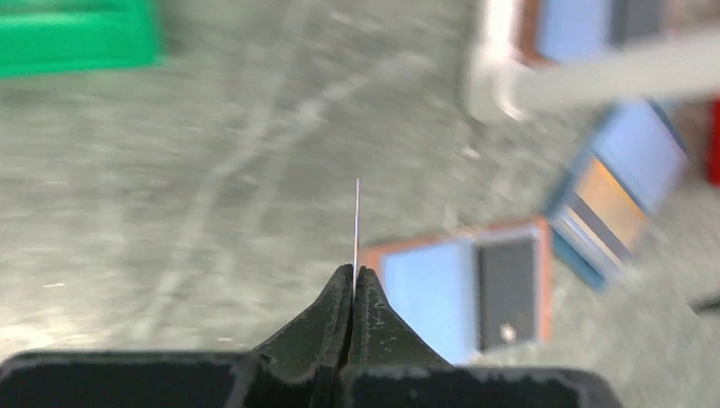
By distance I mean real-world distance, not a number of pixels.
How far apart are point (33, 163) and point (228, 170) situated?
0.096 m

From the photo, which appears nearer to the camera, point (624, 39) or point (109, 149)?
point (109, 149)

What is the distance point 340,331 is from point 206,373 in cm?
5.9

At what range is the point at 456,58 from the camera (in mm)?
316

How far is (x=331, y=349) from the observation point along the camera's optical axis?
0.264 feet

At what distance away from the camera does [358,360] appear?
0.245 ft

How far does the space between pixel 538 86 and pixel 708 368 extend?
1.412ft

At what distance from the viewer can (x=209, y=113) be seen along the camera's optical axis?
0.862 feet

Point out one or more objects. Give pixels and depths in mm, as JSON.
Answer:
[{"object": "thin card", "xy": [356, 220], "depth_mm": 300}]

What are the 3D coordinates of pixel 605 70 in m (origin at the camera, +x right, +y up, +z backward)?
(0.117, 0.063, -0.212)

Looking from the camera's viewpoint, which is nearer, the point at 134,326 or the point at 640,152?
the point at 134,326

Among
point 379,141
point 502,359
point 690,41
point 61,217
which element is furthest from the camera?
point 502,359

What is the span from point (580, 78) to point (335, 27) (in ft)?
0.478

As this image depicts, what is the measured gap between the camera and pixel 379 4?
0.959 feet

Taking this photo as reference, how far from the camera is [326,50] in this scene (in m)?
0.283

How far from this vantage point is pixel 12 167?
9.13 inches

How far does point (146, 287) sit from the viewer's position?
259mm

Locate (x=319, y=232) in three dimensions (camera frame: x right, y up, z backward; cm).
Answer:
(-2.6, -1.8, -29.3)
